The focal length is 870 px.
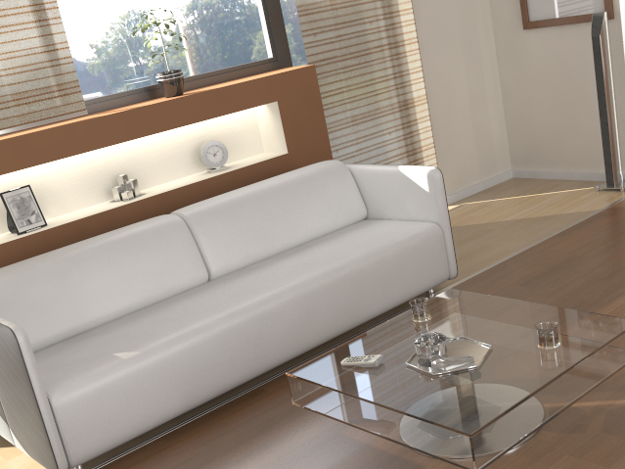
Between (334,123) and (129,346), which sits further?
(334,123)

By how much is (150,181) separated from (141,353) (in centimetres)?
174

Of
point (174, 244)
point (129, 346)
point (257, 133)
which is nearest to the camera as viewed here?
point (129, 346)

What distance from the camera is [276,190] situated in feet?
14.9

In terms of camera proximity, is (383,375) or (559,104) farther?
(559,104)

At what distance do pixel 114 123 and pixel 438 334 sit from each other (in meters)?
2.29

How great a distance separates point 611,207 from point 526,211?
559mm

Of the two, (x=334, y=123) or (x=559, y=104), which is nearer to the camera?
(x=334, y=123)

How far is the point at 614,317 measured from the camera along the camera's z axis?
303 centimetres

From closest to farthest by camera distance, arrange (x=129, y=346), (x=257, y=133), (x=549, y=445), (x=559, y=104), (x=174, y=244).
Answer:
(x=549, y=445) < (x=129, y=346) < (x=174, y=244) < (x=257, y=133) < (x=559, y=104)

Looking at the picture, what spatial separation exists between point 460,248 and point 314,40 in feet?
5.13

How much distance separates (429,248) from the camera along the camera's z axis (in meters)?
4.35

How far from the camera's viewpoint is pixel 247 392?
3.80m

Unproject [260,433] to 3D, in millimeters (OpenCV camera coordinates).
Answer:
(-202, 778, 3396)

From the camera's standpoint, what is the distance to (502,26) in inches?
250

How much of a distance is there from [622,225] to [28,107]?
131 inches

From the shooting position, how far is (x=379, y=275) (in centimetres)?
415

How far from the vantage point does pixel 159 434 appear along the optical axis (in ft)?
11.7

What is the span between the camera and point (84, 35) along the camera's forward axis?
479 centimetres

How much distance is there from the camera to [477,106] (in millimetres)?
6401

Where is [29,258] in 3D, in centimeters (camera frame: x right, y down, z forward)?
(-125, 11, 394)

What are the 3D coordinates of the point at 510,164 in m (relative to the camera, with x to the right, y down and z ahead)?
(1.54, -0.55, 6.69)

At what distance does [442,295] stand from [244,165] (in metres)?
1.88
